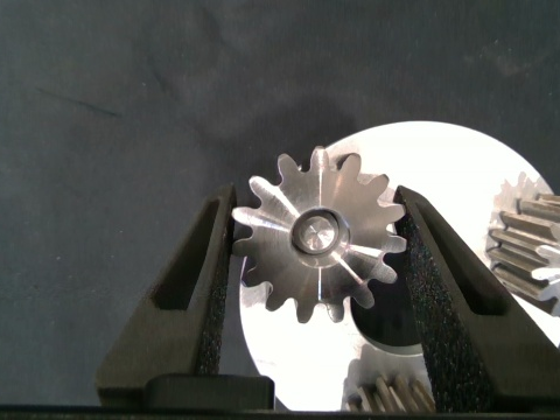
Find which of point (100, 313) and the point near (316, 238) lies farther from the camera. point (100, 313)
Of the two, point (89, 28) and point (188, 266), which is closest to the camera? point (188, 266)
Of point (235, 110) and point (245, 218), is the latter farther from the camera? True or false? false
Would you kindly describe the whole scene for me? Two black gripper fingers hold a silver metal gear with a round hub at its centre. Beneath it is a bright, rounded metal plate with a dark opening and more toothed metal parts near the right and bottom edges. The plate rests on a dark, plain surface with a few faint marks.
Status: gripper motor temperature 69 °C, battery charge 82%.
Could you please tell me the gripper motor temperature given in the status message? 69 °C
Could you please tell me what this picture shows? A shiny metal gear is held between two black gripper fingers, above a silver plate that carries other toothed metal parts.
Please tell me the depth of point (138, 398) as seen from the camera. about 6.4 cm
